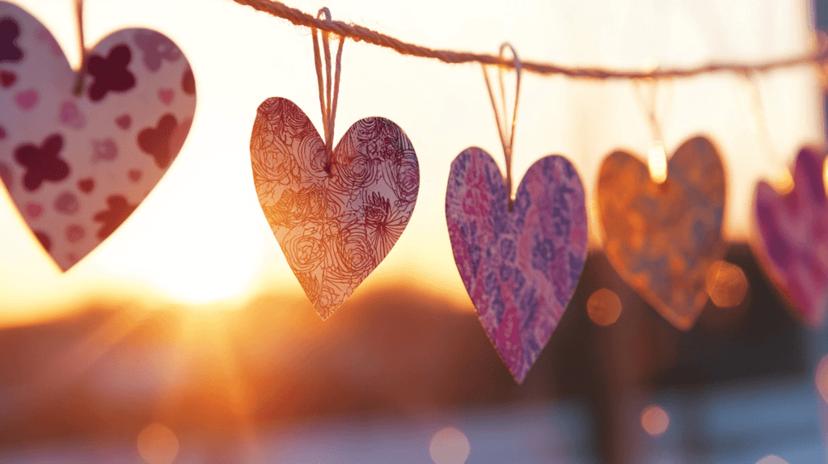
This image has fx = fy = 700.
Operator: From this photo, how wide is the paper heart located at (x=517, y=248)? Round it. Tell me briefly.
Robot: 2 in, roughly.
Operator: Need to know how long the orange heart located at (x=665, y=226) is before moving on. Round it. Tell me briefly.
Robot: My estimate is 3 in.
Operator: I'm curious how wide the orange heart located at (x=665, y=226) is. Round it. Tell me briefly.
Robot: My estimate is 2 in.
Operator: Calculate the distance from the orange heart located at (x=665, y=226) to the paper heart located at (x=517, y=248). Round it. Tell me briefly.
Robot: My estimate is 3 in.
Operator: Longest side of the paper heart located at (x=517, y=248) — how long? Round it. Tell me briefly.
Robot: My estimate is 3 in.
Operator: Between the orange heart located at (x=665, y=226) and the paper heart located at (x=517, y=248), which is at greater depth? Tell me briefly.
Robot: I'd go with the orange heart.
